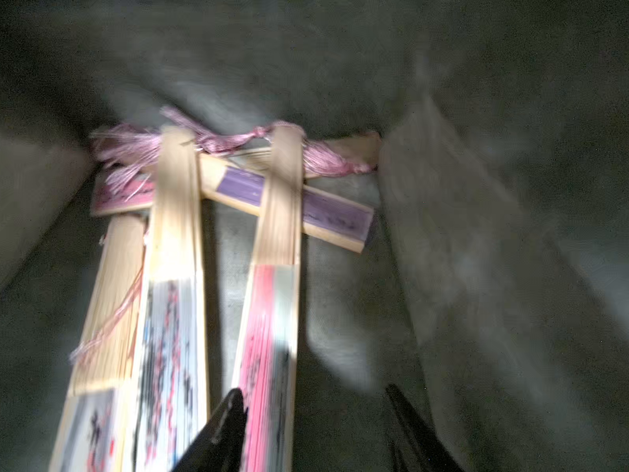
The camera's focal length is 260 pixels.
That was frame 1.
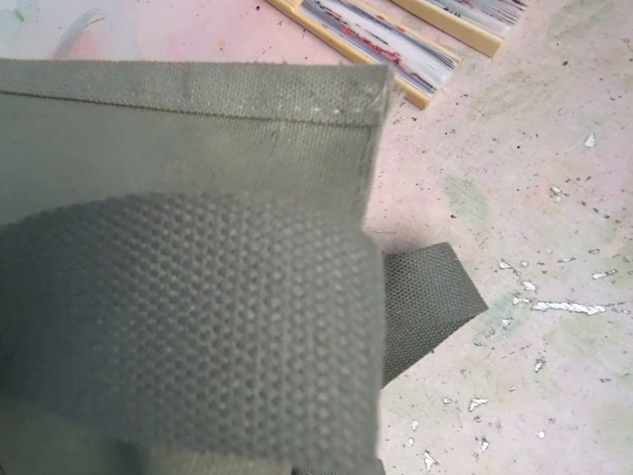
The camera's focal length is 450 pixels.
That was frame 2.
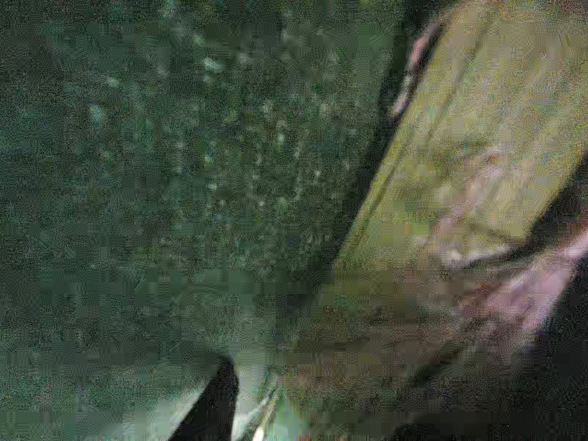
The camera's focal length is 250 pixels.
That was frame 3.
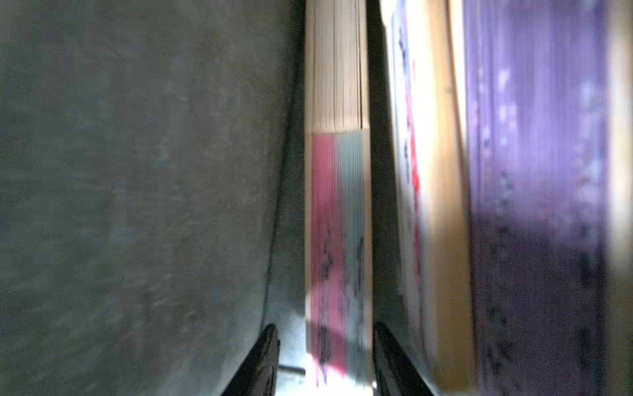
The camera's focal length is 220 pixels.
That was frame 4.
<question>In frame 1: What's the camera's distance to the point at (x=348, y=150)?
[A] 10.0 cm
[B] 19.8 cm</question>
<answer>B</answer>
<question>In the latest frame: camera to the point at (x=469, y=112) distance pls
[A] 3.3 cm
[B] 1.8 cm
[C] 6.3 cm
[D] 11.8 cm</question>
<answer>C</answer>
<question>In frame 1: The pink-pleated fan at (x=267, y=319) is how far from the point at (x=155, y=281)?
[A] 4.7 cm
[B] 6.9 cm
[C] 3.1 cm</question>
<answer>B</answer>
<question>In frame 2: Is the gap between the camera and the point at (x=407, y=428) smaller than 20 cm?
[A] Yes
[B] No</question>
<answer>B</answer>
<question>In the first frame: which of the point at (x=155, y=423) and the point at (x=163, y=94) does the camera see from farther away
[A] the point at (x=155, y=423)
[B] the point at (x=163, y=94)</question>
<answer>B</answer>
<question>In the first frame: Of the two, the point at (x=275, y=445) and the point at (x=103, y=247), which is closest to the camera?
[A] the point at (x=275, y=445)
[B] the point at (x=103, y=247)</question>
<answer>A</answer>
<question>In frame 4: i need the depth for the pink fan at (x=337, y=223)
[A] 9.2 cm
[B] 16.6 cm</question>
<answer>A</answer>
